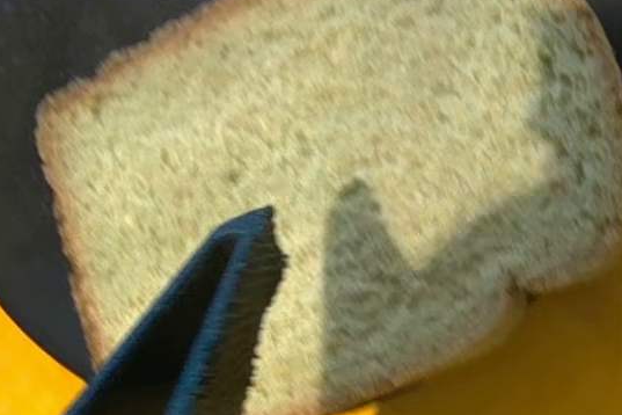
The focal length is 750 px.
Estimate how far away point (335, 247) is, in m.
0.161
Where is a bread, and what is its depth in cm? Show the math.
Location: (386, 95)
Edge pixels: (75, 298), (610, 51)
Size in pixels = √((610 − 75)² + (298 − 51)²) = 589 px
Physical size ≈ 13.3 cm
Depth = focal length × physical size / size in pixels = 750 × 13.3 / 589 = 16.9 cm
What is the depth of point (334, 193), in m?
0.162
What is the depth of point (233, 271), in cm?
10.2
